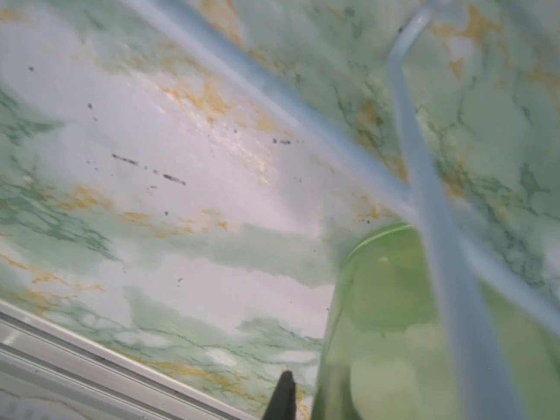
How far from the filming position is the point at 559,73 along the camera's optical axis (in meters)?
0.079

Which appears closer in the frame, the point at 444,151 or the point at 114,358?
the point at 444,151

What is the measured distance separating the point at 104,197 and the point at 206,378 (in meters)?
0.120

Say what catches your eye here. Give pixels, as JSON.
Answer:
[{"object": "green tumbler", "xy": [415, 351]}]

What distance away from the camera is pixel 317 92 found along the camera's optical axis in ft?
0.308

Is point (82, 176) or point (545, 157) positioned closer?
point (545, 157)

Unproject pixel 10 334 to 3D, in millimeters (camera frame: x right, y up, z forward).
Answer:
(-154, -68, 185)

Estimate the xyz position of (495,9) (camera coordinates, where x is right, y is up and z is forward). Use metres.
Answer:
(0.060, 0.052, 0.075)

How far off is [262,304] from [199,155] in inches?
2.94

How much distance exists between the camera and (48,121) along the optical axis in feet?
0.377

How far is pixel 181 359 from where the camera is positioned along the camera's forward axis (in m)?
0.176

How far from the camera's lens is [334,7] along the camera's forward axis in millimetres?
83

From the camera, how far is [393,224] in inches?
4.39

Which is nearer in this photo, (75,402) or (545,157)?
(545,157)

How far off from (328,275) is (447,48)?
91mm

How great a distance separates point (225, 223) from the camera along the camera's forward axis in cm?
12.4

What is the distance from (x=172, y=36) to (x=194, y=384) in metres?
0.182

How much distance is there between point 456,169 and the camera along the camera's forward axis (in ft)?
0.320
